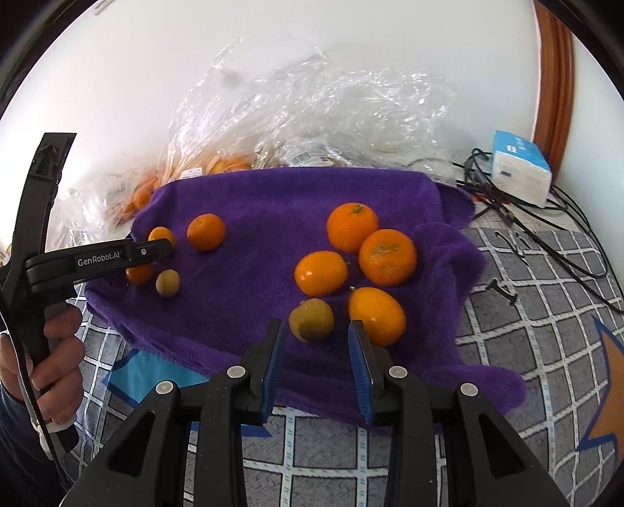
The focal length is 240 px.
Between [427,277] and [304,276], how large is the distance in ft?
0.275

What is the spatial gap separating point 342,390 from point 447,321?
2.70 inches

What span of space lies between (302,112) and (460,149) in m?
0.278

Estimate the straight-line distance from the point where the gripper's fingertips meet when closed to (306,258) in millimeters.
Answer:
56

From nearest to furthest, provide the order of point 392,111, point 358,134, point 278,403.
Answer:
point 278,403, point 392,111, point 358,134

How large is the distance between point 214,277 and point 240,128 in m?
0.241

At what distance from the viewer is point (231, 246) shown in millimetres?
224

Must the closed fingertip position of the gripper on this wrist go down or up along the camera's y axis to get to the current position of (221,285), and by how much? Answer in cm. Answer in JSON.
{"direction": "up", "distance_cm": 2.0}

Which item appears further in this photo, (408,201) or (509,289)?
(408,201)

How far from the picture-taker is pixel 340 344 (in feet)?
0.485

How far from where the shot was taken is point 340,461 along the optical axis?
0.103m

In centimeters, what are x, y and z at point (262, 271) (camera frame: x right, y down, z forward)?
(-4.5, 0.4, 19.8)

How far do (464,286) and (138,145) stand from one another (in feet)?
1.895

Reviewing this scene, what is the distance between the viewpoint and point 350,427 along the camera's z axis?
4.58 inches

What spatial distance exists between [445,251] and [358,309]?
6.9 centimetres

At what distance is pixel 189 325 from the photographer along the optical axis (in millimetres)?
171

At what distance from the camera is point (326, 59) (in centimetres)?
25.1

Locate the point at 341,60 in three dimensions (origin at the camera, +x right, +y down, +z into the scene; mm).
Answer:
(37, -299, 255)

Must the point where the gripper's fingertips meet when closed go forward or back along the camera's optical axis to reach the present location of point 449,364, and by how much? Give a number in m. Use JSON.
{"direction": "back", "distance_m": 0.030}

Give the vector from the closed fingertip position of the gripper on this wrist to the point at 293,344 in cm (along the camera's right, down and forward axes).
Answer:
(-1.6, 1.5, 2.3)

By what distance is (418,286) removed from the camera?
0.162 m

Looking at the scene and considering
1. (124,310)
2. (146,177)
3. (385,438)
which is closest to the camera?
(385,438)

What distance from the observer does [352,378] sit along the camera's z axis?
0.132 meters

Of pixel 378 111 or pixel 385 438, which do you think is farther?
pixel 378 111

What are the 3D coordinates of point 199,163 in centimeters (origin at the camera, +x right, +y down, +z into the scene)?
(-17.5, -15.4, 30.6)

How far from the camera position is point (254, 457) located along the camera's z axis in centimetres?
10.8

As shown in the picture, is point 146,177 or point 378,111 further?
point 146,177
